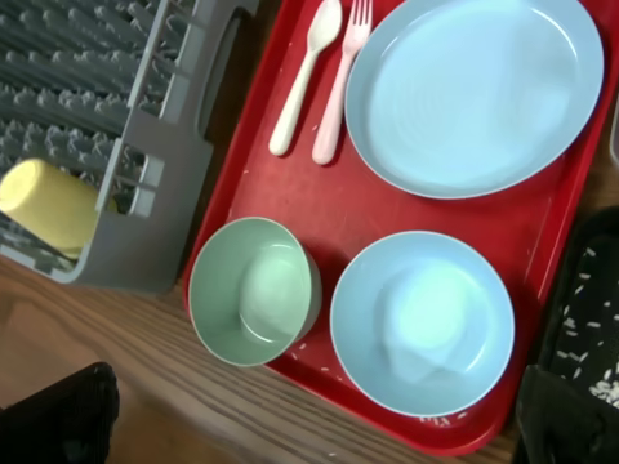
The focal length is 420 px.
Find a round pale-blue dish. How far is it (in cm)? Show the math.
Location: (473, 85)
Opposite edges: (346, 99), (596, 99)
Size in the image = 596 - 346 = 250 px
True size: about 18.6 cm
Depth = focal length * true size / size in the image = 420 * 18.6 / 250 = 31.2 cm
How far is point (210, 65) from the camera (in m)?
0.424
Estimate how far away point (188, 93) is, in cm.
40.8
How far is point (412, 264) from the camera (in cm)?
30.6
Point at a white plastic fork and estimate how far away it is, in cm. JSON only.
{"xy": [360, 25], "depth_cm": 38.6}
